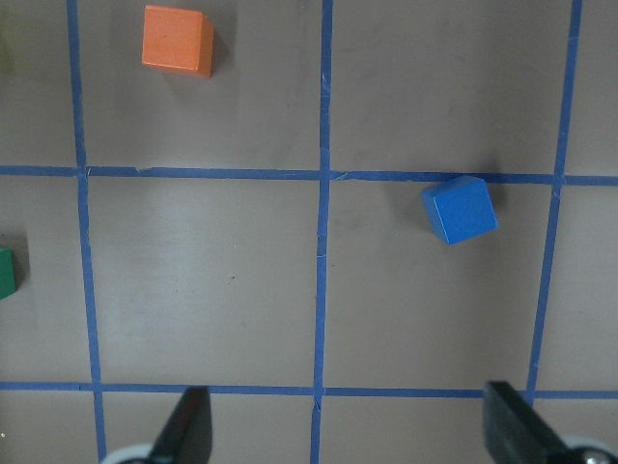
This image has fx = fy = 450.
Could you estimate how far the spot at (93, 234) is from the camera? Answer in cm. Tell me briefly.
Close to 46.7 cm.

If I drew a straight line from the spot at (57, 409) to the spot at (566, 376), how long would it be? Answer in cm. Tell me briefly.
Around 57.4 cm, point to point.

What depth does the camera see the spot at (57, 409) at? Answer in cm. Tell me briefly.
It's 50.7 cm away.

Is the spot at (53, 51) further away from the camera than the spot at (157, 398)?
No.

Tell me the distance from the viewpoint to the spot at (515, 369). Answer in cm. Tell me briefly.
Looks like 49.7 cm.

